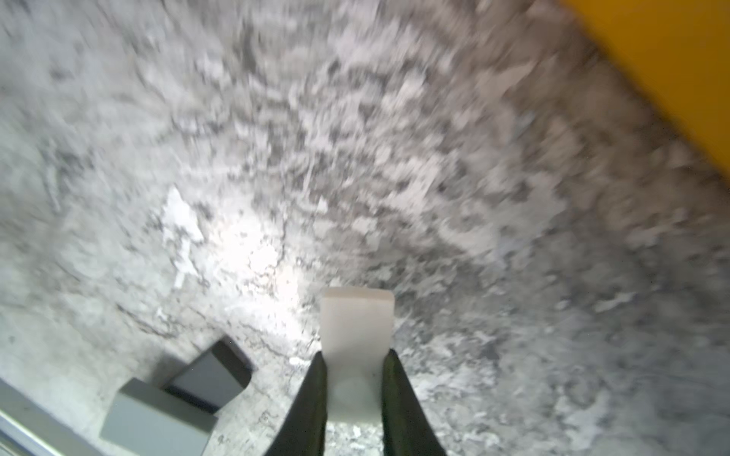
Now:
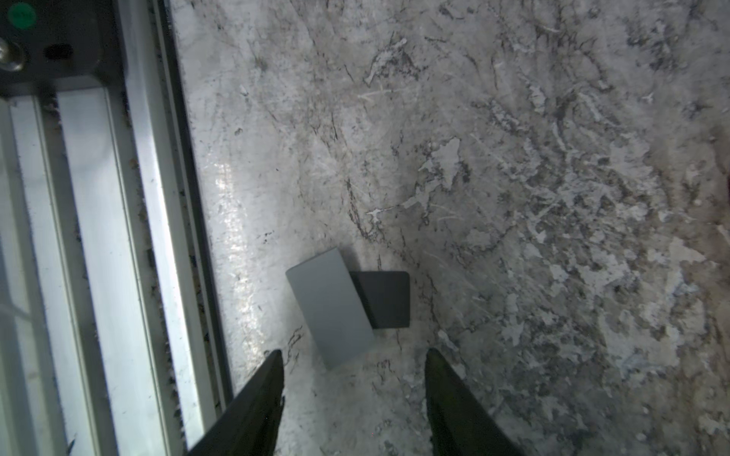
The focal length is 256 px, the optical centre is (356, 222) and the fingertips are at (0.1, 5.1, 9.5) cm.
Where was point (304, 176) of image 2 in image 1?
[84, 330]
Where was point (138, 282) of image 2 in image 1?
out of view
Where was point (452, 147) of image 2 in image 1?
[174, 199]
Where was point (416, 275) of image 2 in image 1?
[234, 333]
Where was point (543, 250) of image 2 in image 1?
[333, 216]
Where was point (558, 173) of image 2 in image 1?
[294, 128]
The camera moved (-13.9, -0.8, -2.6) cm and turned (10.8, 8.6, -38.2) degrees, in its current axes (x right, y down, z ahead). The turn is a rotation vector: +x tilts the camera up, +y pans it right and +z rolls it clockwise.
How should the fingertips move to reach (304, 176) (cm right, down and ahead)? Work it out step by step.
Match in image 1: (84, 330)
Lens distortion: small
Corrected for the turn = (84, 330) rotated by (-10.8, -8.6, 38.2) degrees = (-54, 153)
Shift in x = -54 - 304 = -358 px
Pixels from centre = -54 - 356 = -410 px
Depth = (focal length * move right - pixels from centre * move ahead) / shift = (256 * (-13.9) - (-410) * (-2.6)) / (-358) = (-3558.4 - 1066) / (-358) = -4624.4 / (-358) = 12.9 cm
Right of the camera: about -2.6 cm
Down from the camera: about -2.1 cm
Offset = (right, down, depth) - fingertips = (-2.6, -2.1, 12.9) - (0.1, 5.1, 9.5) = (-2.7, -7.2, 3.4) cm
Between the fingers? no
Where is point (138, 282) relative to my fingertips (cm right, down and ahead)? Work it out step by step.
Match in image 1: out of view, so can't triangulate
Depth by eye: about 12.3 cm
Right of the camera: about -10.5 cm
Down from the camera: about 2.7 cm
Offset = (right, down, depth) - fingertips = (-10.5, 2.7, 12.3) - (0.1, 5.1, 9.5) = (-10.6, -2.4, 2.8) cm
Between the fingers? no
